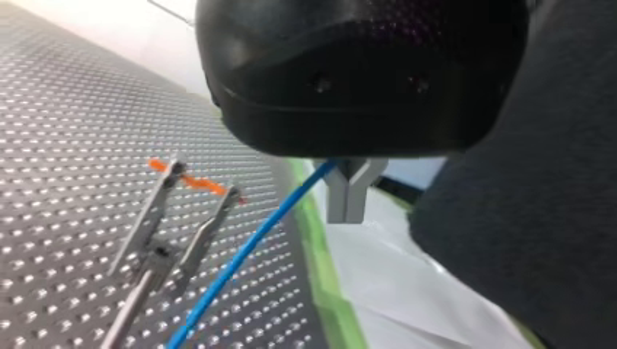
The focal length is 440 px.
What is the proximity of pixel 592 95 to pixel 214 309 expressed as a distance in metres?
0.682

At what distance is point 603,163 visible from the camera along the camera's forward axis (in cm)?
69.6

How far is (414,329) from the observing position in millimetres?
515

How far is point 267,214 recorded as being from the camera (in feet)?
1.805

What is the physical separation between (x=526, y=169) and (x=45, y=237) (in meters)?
0.706

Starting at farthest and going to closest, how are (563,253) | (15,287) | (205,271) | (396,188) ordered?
(396,188)
(563,253)
(205,271)
(15,287)

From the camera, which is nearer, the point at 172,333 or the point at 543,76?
the point at 172,333

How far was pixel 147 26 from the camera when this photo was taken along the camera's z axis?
3.721 ft

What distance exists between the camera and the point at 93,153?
453mm

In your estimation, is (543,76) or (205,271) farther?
(543,76)

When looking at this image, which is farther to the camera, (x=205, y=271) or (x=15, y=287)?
(x=205, y=271)

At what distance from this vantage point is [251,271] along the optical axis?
432 millimetres

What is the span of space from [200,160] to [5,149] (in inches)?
8.87

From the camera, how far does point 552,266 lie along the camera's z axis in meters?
0.716

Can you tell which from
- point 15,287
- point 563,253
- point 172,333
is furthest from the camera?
point 563,253

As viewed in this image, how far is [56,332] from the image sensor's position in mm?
267

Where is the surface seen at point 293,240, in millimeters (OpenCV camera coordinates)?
(-24, 63, 528)

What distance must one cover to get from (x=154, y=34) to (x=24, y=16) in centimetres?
51.3

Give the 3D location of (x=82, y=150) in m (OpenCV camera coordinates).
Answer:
(-0.233, -0.038, 0.447)

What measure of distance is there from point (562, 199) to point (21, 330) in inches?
29.03

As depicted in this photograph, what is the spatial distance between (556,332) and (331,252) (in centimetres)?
41.7

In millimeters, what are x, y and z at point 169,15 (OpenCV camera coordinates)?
(-368, -443, 1135)

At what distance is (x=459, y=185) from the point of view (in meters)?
0.826
